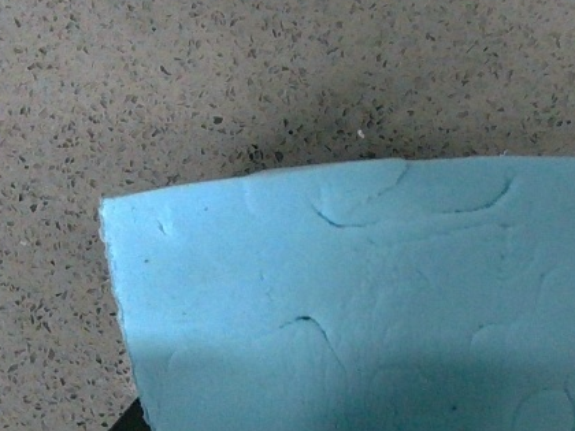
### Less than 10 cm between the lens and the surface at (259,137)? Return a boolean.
false

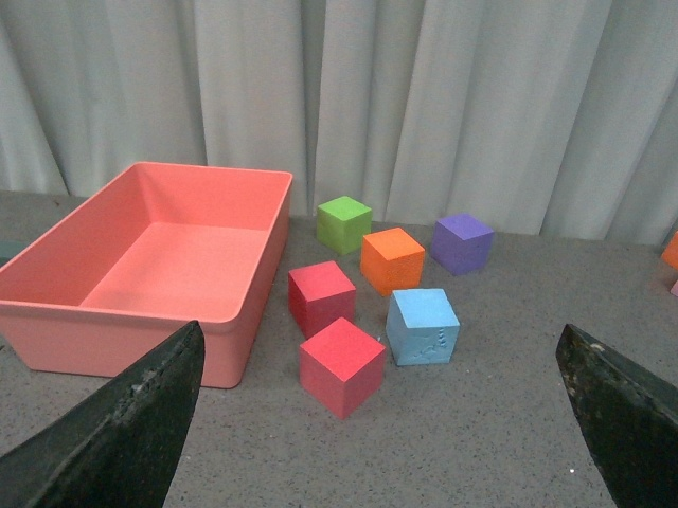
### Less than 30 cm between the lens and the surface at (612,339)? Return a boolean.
false

